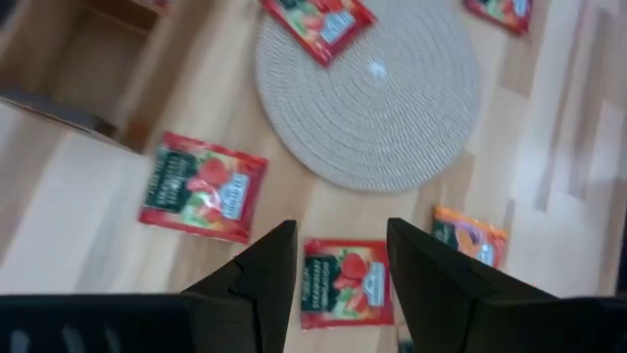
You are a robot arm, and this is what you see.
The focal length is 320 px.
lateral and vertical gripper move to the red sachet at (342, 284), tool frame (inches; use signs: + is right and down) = 0.4, 4.0
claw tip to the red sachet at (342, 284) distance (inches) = 5.8
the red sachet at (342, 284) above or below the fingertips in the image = below
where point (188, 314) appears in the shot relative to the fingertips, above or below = below
